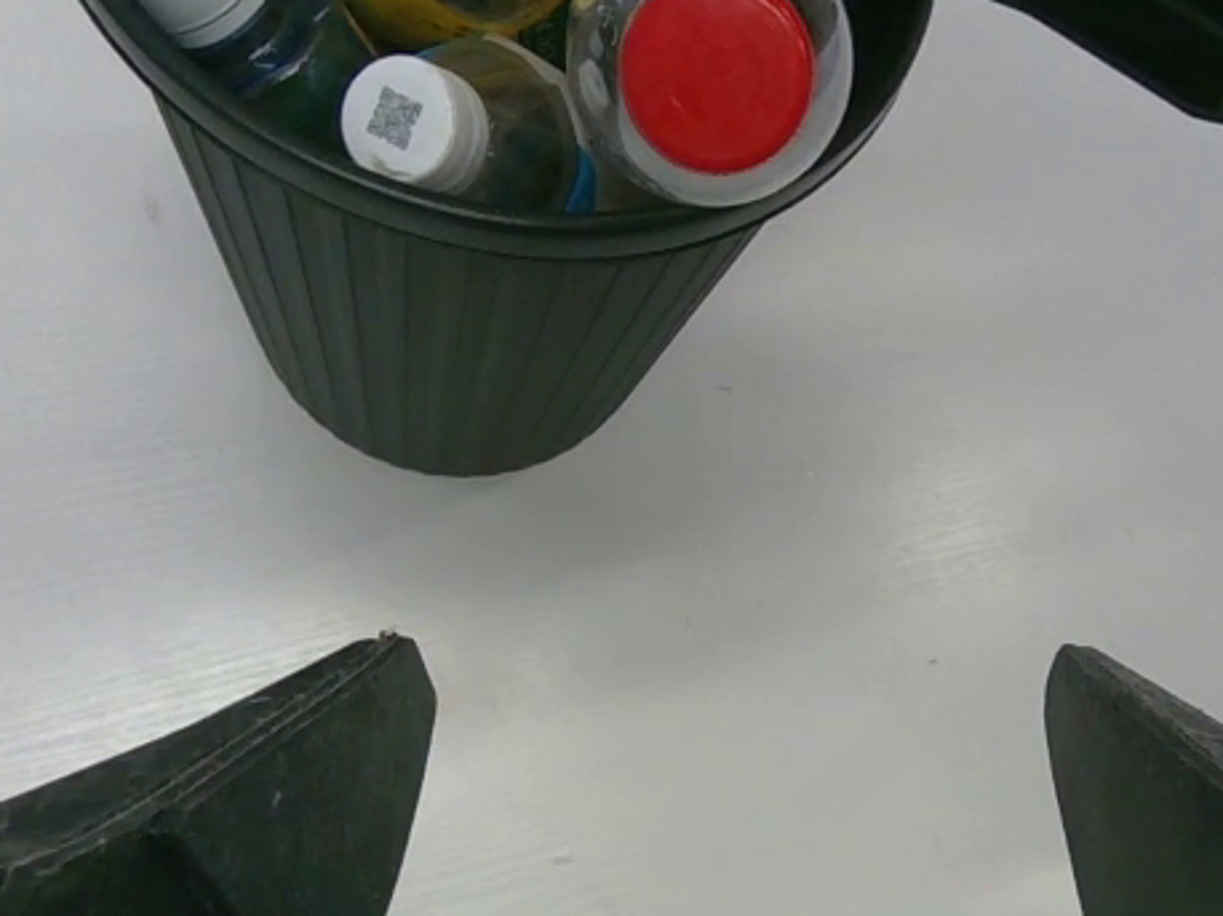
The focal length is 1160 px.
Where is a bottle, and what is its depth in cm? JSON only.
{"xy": [260, 33], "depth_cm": 30.5}
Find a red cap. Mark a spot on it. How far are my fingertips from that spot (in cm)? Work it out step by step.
Where the fingertips would meet: at (731, 662), depth ≈ 14.9 cm
Red cap: at (716, 52), depth ≈ 18.3 cm
Ahead = object depth - fingertip depth = 18.3 - 14.9 = 3.4 cm
Right of the fingertips ≈ -0.3 cm
Down from the fingertips ≈ -9.3 cm
Distance = √(ahead² + right² + down²) = √(3.4² + (-0.3)² + (-9.3)²) = 9.9 cm
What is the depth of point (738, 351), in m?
0.582
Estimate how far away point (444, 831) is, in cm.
48.4
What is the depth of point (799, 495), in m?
0.572
